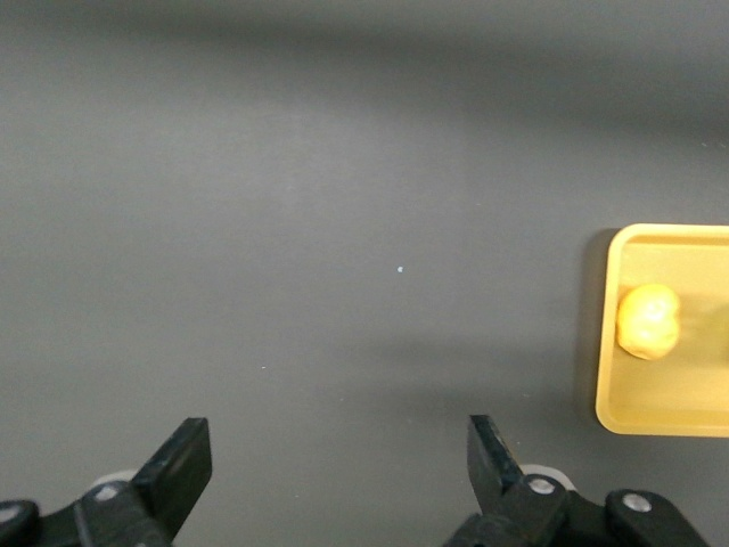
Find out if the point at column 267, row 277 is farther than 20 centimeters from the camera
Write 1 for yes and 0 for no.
1
